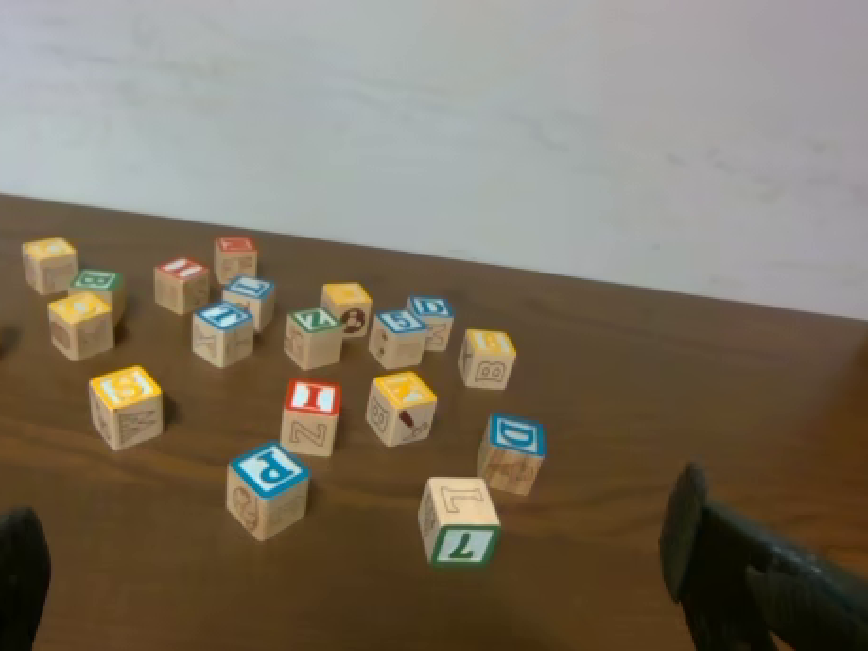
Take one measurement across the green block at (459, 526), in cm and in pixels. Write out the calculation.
Real span ≈ 4.1 cm
Endpoints: (459, 477), (459, 564)
Span in the image = 564 - 477 = 87 px
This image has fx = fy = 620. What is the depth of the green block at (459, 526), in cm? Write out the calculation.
Distance = focal length * real span / span in the image = 620 * 4.1 / 87 = 29.2 cm
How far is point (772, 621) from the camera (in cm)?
7.2
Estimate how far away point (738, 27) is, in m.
0.511
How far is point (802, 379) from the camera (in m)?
0.515
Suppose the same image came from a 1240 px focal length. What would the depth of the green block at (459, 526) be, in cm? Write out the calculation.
Distance = focal length * real span / span in the image = 1240 * 4.1 / 87 = 58.4 cm
